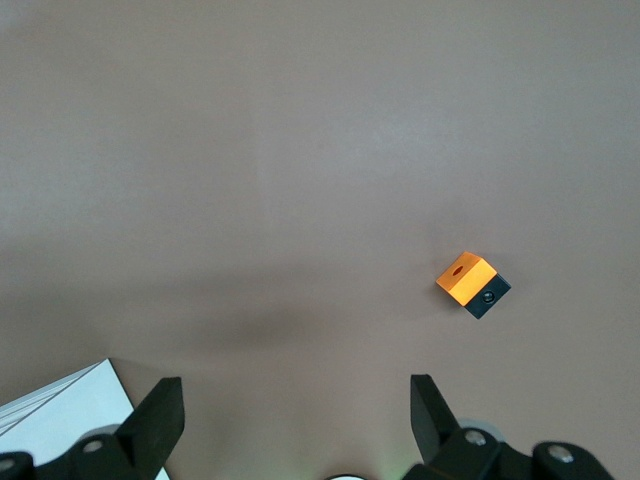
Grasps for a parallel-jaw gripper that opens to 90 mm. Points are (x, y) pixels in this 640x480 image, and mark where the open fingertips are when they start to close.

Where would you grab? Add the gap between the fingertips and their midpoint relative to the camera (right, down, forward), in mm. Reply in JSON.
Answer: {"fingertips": [[463, 312], [488, 260]], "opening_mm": 90, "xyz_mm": [240, 71, 604]}

